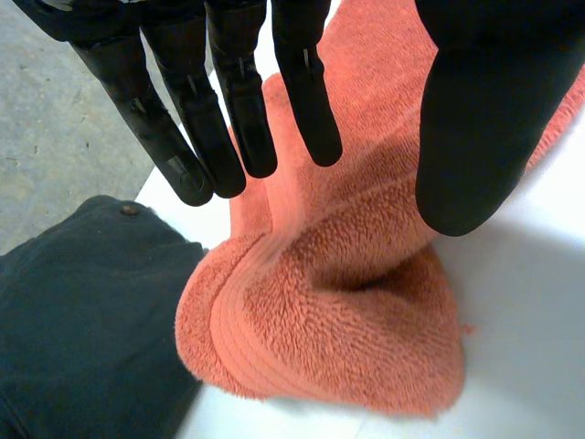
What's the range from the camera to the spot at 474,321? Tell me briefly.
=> Depth: 15.1 cm.
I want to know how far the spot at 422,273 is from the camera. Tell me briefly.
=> Roughly 15.2 cm from the viewpoint.
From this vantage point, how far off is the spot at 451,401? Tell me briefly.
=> 14.1 cm.
